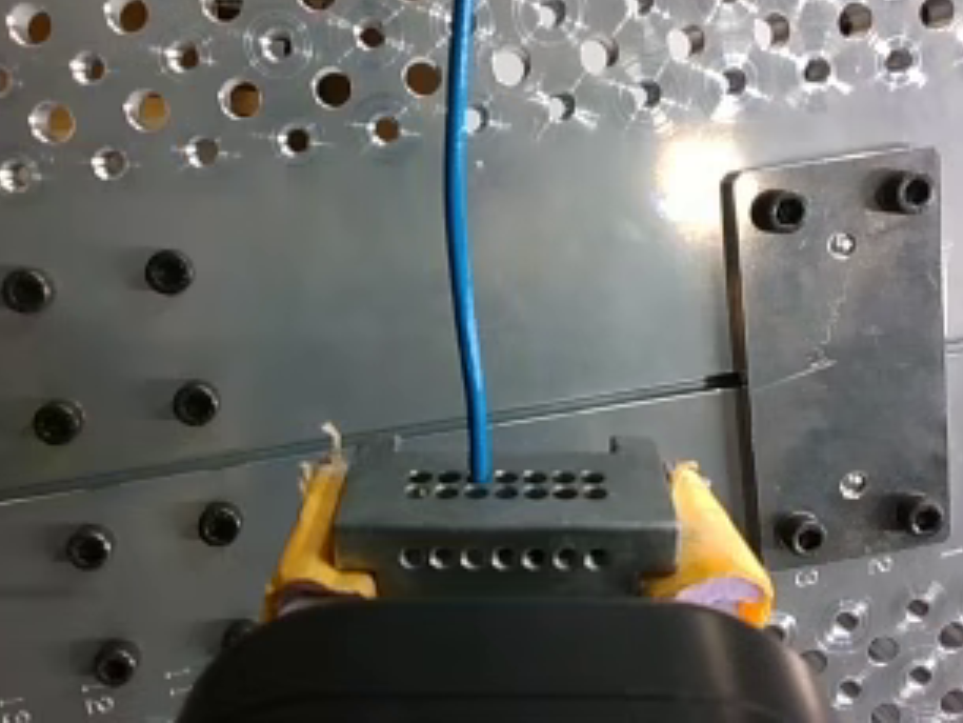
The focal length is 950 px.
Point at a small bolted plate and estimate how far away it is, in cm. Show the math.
Position in the image: (838, 279)
Edges: (832, 158), (843, 555)
Span in pixels = sqrt((843 - 832)^2 + (555 - 158)^2) = 397 px
Physical span: about 9.9 cm
Distance = focal length * physical span / span in pixels = 950 * 9.9 / 397 = 23.7 cm
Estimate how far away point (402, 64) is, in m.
0.21
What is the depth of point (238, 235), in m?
0.21
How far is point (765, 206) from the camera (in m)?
0.22
